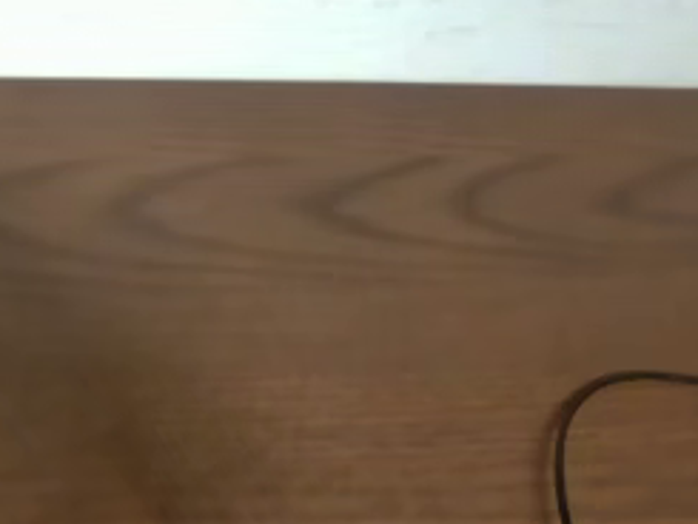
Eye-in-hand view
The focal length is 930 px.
Input: Determine whether point (257, 172) or point (235, 488) is closer to the camera.
Output: Point (235, 488)
Input: Please tell me the depth of point (477, 177) as seen from the camera. Answer in centimeters.
Output: 59.1 cm
Input: How far into the scene is point (309, 277), counting from the camera? Answer in centimeters.
Output: 51.5 cm
Input: I'd like the distance from the camera to point (257, 425). Answer in centimeters.
Output: 45.4 cm
